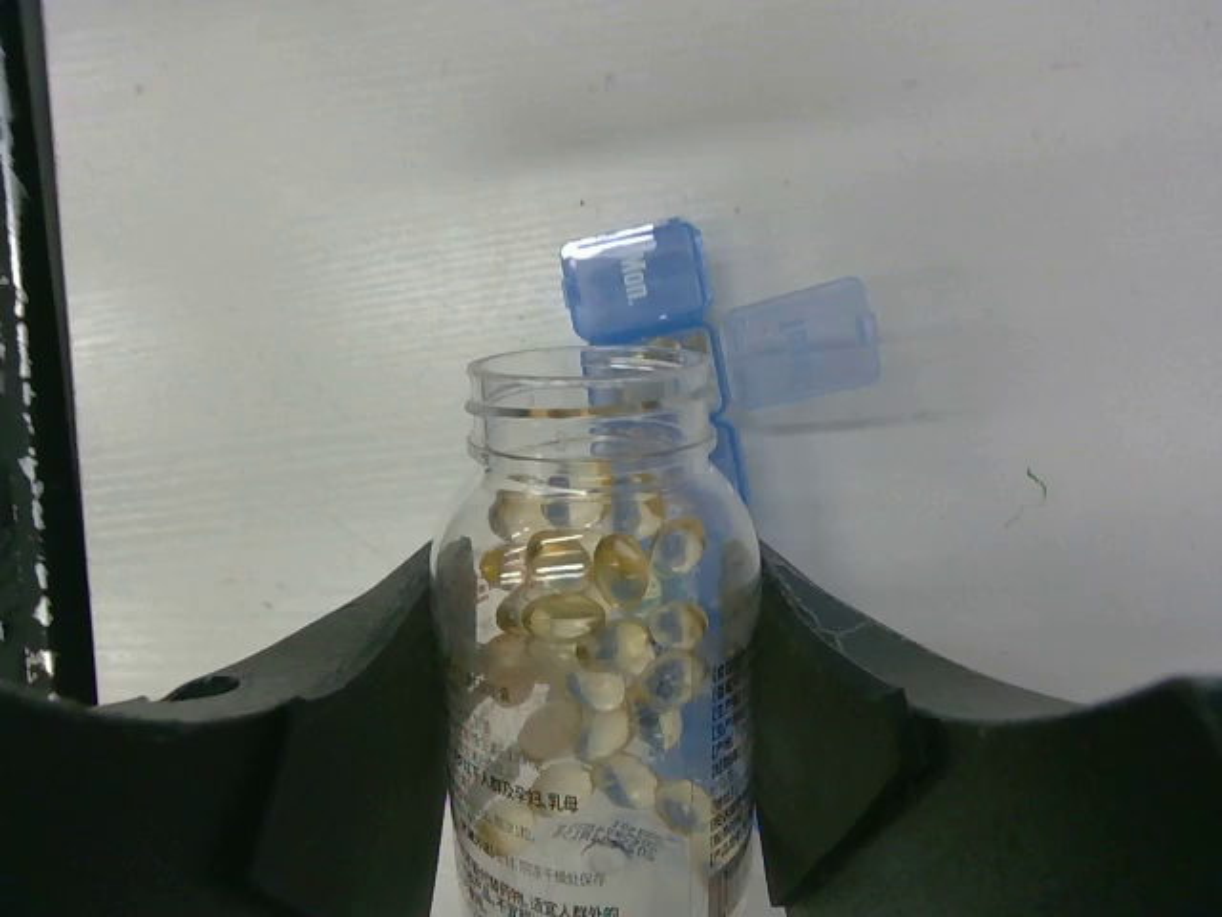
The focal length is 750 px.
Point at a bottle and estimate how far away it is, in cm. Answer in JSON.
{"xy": [596, 562], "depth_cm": 10.3}
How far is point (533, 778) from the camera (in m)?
0.101
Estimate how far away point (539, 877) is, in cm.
10.3
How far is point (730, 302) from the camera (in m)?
0.225
